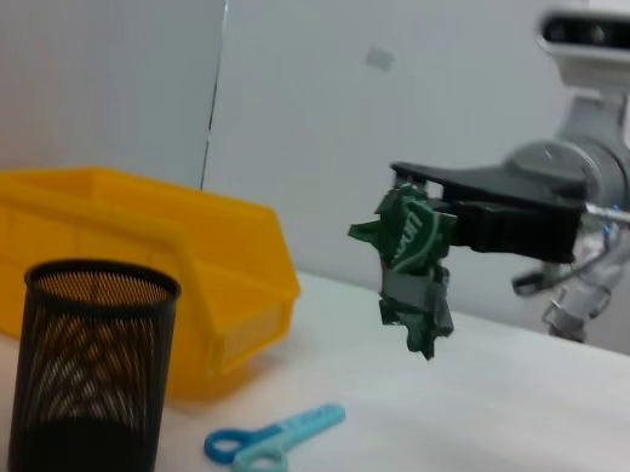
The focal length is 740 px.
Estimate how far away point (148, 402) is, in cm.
38.4
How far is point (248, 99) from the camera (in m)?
0.919
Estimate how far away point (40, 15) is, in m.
0.619
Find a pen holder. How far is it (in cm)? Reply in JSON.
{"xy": [93, 370], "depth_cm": 36.5}
